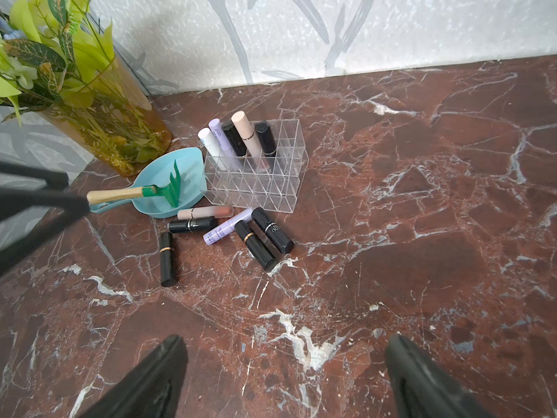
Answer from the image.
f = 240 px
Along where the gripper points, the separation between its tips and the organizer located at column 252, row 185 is 27.8 cm.
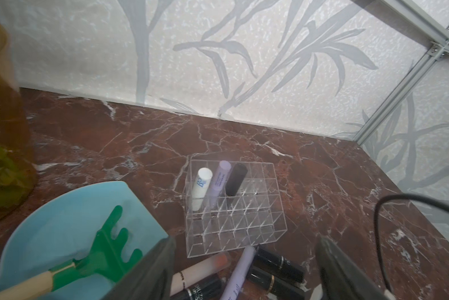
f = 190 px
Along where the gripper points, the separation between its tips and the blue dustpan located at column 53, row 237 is 8.1 cm.
